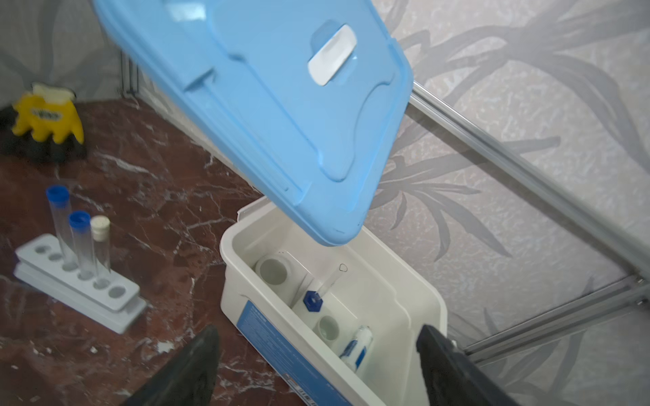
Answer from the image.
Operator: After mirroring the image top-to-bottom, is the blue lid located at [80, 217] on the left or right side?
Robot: Left.
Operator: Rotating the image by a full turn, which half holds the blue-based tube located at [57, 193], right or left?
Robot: Left.
